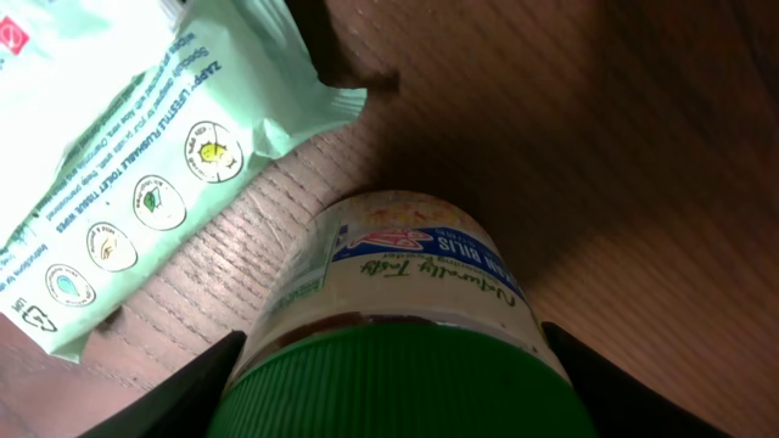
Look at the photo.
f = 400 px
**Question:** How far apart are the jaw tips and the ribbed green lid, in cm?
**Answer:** 4.0 centimeters from the fingertips.

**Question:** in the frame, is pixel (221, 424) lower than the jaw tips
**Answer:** Yes.

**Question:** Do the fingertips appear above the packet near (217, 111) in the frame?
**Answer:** No.

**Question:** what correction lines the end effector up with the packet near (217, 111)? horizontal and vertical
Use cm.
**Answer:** Approximately 3.3 centimeters to the left and 5.8 centimeters up.

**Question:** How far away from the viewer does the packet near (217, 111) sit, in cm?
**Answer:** Maybe 7.6 centimeters.

